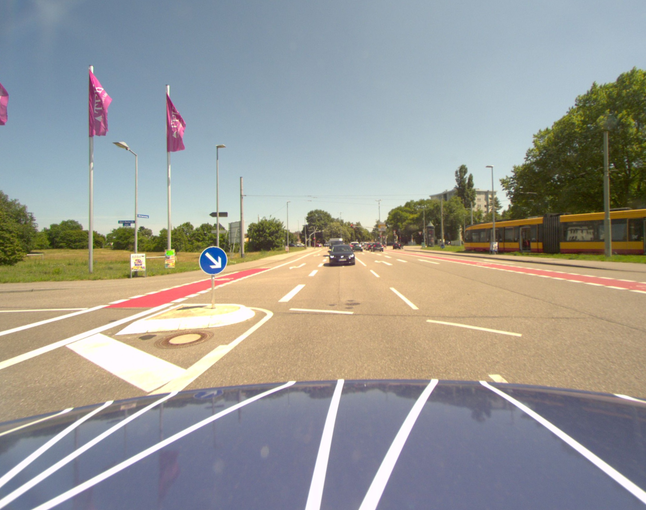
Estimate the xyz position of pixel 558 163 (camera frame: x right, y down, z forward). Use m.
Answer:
(27.00, -10.48, 29.50)

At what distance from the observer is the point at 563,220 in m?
20.4

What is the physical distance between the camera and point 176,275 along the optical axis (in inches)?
658

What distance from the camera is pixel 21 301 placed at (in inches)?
388

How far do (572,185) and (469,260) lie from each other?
21.8 meters

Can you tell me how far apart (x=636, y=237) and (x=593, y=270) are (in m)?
8.18

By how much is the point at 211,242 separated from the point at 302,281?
60.7m

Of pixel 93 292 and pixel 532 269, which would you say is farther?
pixel 532 269

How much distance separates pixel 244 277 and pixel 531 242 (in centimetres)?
2385

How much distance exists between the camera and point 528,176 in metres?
39.1

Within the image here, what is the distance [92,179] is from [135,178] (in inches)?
159

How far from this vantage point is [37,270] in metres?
21.2

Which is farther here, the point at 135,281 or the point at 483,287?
the point at 135,281

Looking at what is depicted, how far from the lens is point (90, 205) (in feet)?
54.9

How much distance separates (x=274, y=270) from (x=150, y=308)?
10.8 metres

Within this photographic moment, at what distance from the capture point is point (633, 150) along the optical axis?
23.3m

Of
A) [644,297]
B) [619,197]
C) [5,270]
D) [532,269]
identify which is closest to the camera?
[644,297]

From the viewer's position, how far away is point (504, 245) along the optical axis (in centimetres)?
2639

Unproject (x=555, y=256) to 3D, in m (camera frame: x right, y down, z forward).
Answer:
(16.94, 0.15, 19.03)

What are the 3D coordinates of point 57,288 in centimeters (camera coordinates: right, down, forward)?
(-1103, 138, 1245)

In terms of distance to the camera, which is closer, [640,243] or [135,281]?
[135,281]

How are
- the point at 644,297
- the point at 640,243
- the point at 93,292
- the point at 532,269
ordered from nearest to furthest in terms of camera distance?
the point at 644,297 < the point at 93,292 < the point at 532,269 < the point at 640,243

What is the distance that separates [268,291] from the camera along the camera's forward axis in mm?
9902
